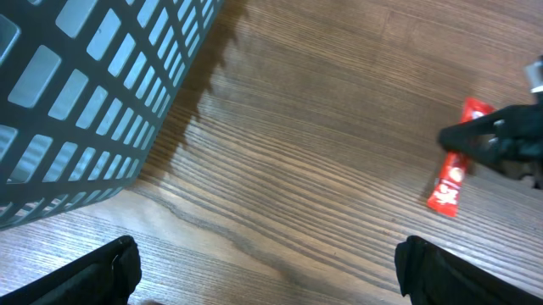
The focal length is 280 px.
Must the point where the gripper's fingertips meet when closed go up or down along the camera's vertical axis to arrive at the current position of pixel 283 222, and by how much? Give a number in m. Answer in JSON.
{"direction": "down", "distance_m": 0.046}

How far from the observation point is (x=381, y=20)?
14.18 inches

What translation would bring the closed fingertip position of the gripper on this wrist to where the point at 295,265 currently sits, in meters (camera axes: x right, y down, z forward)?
(0.027, 0.094, 0.216)

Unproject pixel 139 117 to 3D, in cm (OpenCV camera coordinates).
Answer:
(-11.8, -3.2, 24.2)

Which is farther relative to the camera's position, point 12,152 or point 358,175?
point 358,175

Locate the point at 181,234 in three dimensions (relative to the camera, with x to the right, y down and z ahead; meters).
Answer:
(-0.102, 0.091, 0.308)

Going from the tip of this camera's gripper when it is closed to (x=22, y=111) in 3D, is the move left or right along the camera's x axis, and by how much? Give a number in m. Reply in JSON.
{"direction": "left", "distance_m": 0.109}

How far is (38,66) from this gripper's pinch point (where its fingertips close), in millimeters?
124

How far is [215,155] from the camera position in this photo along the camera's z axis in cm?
32.3

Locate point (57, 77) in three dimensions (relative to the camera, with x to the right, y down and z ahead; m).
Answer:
(-0.102, -0.036, 0.129)

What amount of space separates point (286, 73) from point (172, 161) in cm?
17.3

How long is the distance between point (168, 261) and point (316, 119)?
23.6 cm

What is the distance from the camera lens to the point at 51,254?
0.975ft

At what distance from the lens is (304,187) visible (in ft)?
1.06

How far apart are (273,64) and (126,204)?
23.8cm

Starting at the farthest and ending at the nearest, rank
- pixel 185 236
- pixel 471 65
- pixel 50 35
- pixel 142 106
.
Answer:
pixel 471 65
pixel 185 236
pixel 142 106
pixel 50 35

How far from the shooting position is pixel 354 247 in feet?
1.04

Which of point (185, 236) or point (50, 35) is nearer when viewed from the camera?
point (50, 35)

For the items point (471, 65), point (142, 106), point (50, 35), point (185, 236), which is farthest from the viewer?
point (471, 65)

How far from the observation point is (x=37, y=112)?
12.8 centimetres

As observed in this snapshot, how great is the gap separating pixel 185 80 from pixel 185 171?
0.11 meters

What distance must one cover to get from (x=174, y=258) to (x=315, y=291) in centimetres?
16.2

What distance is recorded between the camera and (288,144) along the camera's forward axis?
330mm

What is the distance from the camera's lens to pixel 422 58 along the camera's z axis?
35.6cm

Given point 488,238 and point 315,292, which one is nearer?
point 315,292

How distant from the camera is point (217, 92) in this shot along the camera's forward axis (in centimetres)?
33.3

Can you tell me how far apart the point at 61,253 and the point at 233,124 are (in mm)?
237
